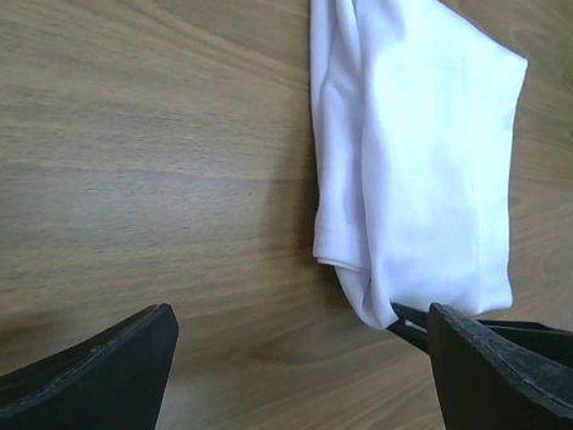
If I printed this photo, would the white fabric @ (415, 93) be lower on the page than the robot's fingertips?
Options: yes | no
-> no
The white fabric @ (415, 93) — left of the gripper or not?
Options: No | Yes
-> No
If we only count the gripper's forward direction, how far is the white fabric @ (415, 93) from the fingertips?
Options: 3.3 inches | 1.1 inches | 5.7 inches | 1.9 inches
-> 5.7 inches
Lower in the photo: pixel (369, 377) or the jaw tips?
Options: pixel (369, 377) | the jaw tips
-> pixel (369, 377)
